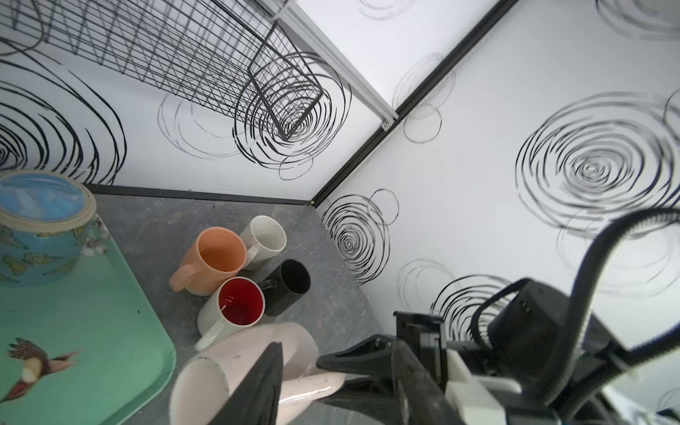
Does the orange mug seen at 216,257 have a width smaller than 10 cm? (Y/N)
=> Y
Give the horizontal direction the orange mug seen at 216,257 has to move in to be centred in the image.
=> right
